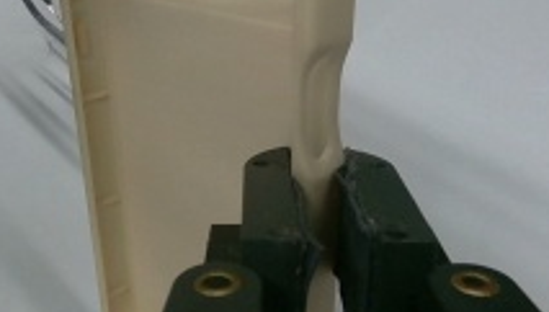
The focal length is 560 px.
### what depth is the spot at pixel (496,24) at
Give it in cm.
roughly 27.7 cm

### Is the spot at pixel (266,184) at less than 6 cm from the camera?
no

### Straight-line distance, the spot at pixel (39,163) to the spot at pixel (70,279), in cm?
roughly 7.1 cm

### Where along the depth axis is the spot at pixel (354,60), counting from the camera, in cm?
roughly 27.7 cm

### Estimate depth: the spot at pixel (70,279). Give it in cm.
roughly 22.1 cm

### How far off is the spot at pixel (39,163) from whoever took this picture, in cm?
roughly 26.6 cm

